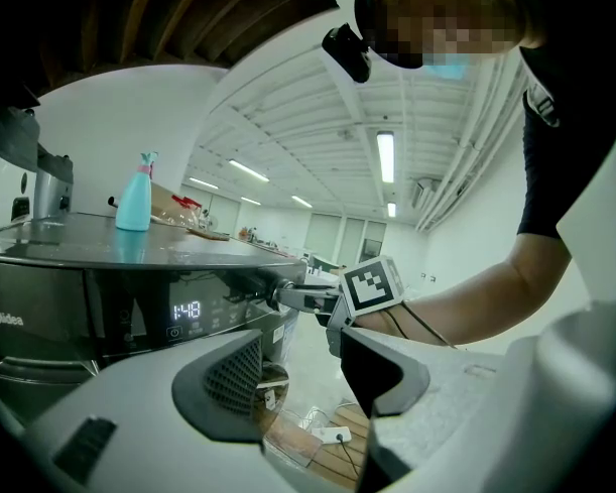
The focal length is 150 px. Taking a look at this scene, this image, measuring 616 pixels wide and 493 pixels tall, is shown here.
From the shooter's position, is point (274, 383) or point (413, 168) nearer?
point (274, 383)

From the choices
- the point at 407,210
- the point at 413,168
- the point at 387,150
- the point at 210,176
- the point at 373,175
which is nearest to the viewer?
the point at 387,150

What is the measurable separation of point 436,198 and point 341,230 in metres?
3.08

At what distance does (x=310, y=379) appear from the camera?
1121mm

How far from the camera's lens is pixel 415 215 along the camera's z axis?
4.14 metres

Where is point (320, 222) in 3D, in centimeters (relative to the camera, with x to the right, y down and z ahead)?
(43.6, -87.6, 541.7)

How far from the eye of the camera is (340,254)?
514.0 cm

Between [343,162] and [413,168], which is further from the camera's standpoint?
[343,162]

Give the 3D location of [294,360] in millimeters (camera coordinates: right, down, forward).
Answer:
(-131, 1197, 1350)

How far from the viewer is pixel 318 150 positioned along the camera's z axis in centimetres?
271.2

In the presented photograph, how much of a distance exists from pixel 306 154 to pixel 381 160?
165.4 cm

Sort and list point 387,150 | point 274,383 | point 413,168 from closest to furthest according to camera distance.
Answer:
point 274,383 < point 387,150 < point 413,168

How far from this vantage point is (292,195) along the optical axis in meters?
5.41

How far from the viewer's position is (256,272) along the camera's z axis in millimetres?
232

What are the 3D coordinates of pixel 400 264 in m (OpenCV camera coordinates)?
(2.971, 0.564, 4.410)

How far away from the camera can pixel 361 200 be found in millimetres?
4522

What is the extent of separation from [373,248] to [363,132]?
3785 mm

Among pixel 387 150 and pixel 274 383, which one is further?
pixel 387 150

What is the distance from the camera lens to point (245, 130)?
2.15 metres

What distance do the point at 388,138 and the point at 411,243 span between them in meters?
3.91

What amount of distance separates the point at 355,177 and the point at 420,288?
11.361ft

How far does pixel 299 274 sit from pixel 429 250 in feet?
16.29

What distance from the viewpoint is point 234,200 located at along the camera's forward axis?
18.199 ft
